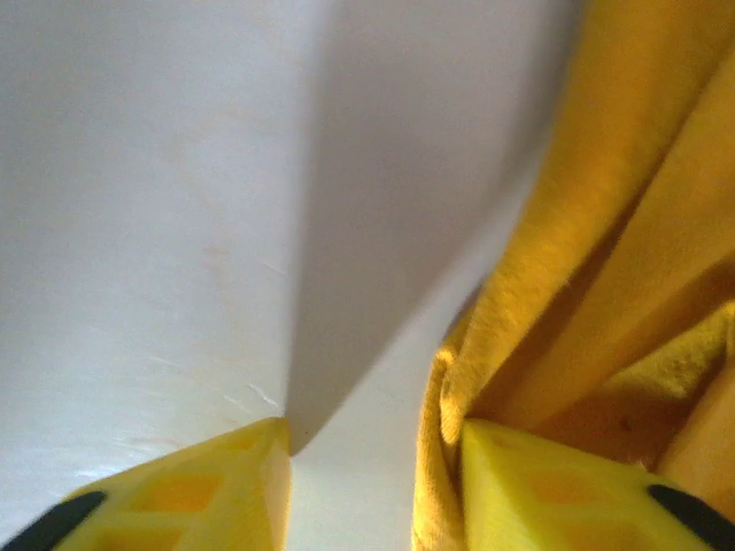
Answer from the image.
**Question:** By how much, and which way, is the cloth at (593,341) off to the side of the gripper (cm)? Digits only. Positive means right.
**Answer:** 4.0

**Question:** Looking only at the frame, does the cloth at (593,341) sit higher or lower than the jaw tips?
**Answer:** higher

